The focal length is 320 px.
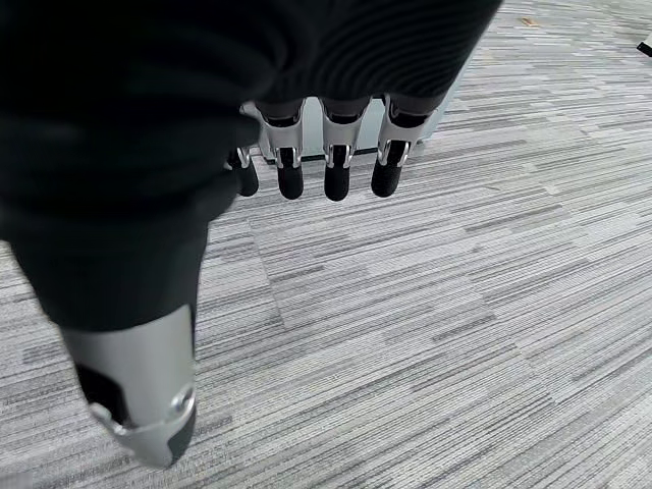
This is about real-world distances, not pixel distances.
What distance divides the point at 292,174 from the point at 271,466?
0.500 metres

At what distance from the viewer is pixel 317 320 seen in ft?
2.153

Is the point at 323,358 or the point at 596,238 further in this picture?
the point at 596,238

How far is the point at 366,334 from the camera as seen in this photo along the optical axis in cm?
65.9

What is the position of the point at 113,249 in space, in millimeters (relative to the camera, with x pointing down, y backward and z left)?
(-1, -49, 30)

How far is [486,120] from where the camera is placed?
3.811 feet

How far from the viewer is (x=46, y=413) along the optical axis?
491mm

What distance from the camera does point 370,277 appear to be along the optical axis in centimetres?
73.5

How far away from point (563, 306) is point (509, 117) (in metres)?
0.780

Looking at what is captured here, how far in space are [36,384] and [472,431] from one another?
29.32 inches

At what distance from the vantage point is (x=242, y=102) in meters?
0.059

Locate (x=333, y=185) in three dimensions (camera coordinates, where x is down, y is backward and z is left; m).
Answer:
(-0.048, -0.211, -0.016)

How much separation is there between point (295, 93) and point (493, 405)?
723 mm

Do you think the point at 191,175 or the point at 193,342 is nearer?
the point at 191,175

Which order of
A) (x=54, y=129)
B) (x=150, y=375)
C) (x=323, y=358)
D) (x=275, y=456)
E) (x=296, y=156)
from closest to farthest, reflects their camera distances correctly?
(x=54, y=129) → (x=150, y=375) → (x=296, y=156) → (x=275, y=456) → (x=323, y=358)

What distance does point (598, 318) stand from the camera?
2.542ft

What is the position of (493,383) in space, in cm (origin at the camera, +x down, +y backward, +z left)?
(25.0, -64.4, -36.9)

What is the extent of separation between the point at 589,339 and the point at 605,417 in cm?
17.2

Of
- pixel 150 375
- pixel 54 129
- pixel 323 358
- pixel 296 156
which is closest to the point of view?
pixel 54 129

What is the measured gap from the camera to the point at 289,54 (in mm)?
61

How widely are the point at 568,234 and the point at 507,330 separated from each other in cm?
42.6

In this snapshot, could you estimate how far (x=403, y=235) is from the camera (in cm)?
81.8

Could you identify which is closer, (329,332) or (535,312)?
(329,332)
